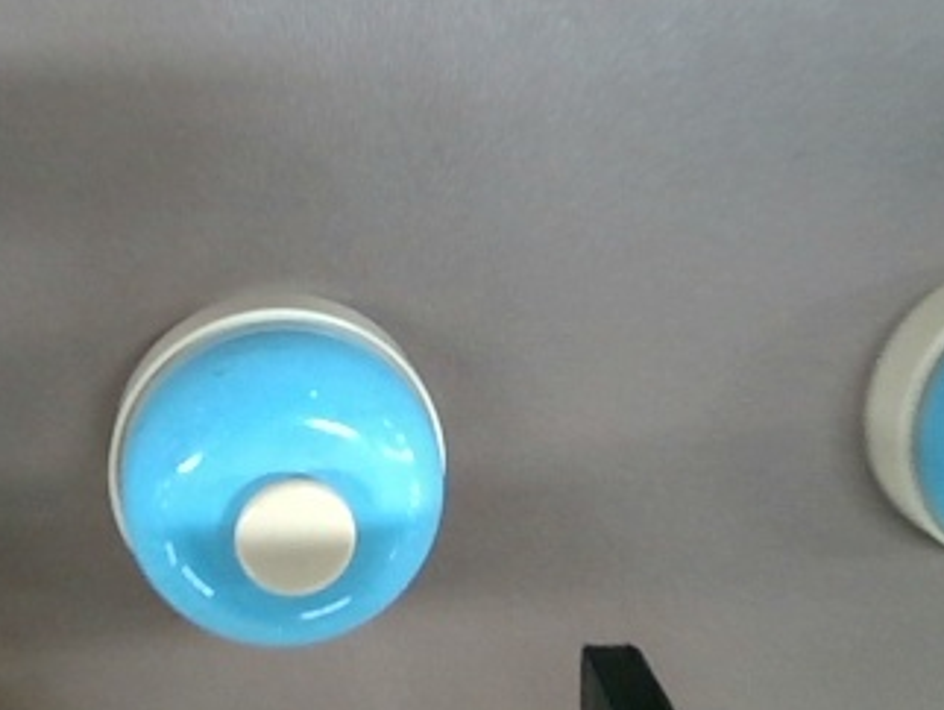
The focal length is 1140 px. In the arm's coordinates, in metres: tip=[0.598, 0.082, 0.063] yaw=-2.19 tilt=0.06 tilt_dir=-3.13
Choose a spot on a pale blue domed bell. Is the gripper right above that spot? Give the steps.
Pale blue domed bell: at (277, 441)
Going straight down, the gripper lands at: (248, 588)
Offset right in the image ~ 0.005 m
Offset up in the image ~ 0.023 m
Image right, in the arm's axes = (cos(yaw), sin(yaw)) = (cos(-2.19), sin(-2.19)) = (-0.580, -0.814)
Image up, in the arm's axes = (-sin(yaw), cos(yaw)) = (0.814, -0.580)
Move = offset right * image right + offset up * image up = 0.005 * (-0.580, -0.814) + 0.023 * (0.814, -0.580) = (0.016, -0.017) m
Goal = tip + move = (0.598, 0.082) + (0.016, -0.017) = (0.614, 0.065) m
Length of the move = sqrt(0.016**2 + (-0.017)**2) = 0.023 m
Lined up (within 0.02 m)? 0.023 >= 0.02, so no
